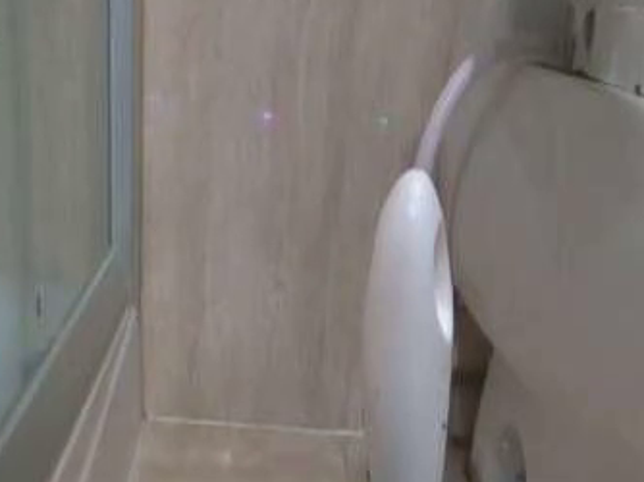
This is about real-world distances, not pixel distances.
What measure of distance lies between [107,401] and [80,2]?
30.7 centimetres

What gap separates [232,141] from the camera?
703mm

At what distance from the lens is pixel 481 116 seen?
55.7 cm

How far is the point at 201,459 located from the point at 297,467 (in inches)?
4.22

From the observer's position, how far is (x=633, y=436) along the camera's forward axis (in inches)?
15.29

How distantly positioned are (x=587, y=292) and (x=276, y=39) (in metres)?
0.40

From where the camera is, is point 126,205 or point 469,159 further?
point 126,205

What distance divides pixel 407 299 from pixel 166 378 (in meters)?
0.62

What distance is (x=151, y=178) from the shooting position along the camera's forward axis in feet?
2.28

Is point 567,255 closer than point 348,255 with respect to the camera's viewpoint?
Yes

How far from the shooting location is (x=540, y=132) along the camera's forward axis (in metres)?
0.48

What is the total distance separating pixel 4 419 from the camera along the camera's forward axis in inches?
18.67

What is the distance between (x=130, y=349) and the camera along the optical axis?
0.72 meters

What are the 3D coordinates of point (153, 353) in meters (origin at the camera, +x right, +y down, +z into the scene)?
(-0.190, 0.098, 0.723)

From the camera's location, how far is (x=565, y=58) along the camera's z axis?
1.685 feet

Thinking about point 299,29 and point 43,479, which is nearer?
point 43,479

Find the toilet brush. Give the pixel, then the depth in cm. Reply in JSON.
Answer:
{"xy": [405, 376], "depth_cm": 15.2}

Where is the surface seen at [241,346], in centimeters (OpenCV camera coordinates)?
(-9.3, 9.3, 73.5)
